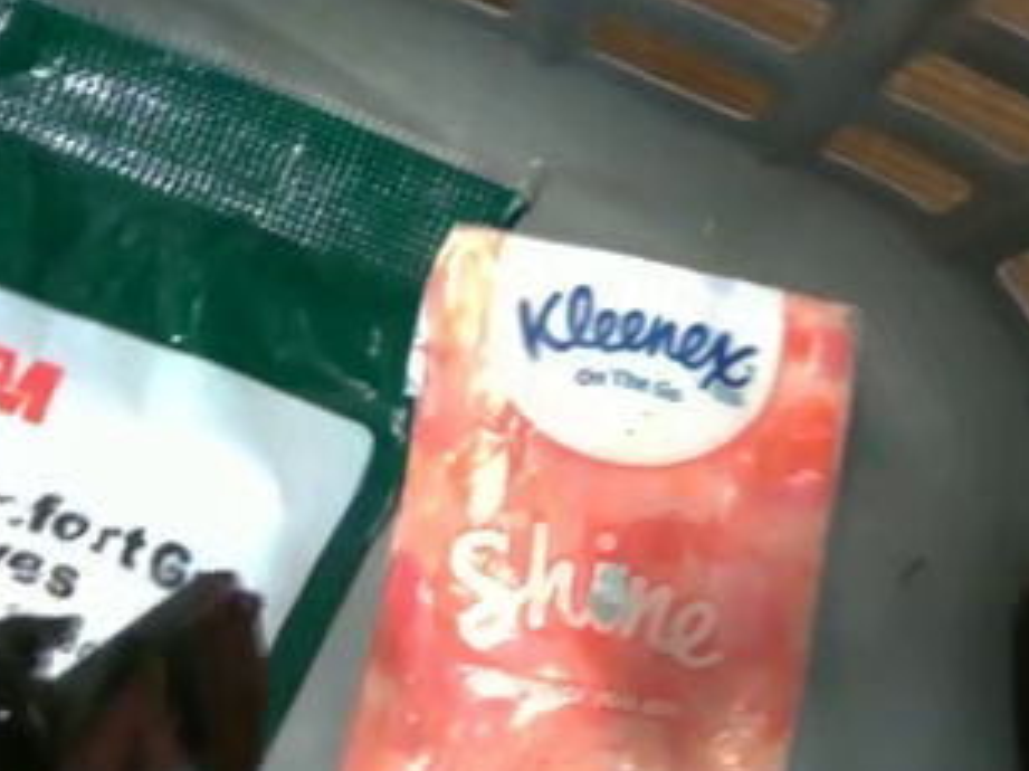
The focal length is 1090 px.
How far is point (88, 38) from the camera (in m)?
0.143
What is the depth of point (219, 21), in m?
0.150
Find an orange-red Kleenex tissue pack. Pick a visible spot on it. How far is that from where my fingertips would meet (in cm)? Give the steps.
Where the fingertips would meet: pixel (634, 628), depth ≈ 9.5 cm
Orange-red Kleenex tissue pack: pixel (615, 527), depth ≈ 12.8 cm
Forward = object depth - fingertip depth = 12.8 - 9.5 = 3.3 cm
Right of the fingertips ≈ -0.3 cm
Down from the fingertips ≈ 0.0 cm
Straight-line distance = √(forward² + right² + down²) = √(3.3² + (-0.3)² + 0.0²) = 3.3 cm
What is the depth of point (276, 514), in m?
0.140
